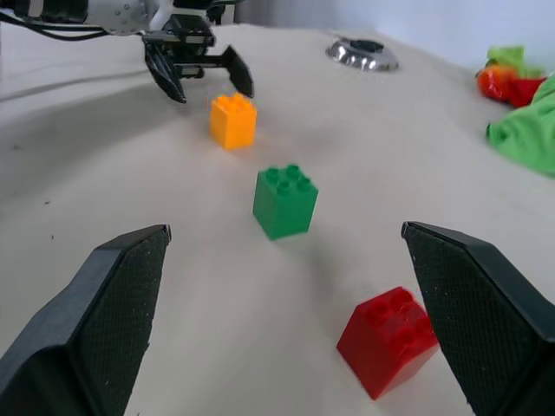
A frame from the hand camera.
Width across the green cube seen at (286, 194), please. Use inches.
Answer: About 1.7 inches
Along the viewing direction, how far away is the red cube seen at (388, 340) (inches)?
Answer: About 5.8 inches
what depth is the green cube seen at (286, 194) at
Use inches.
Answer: About 8.5 inches
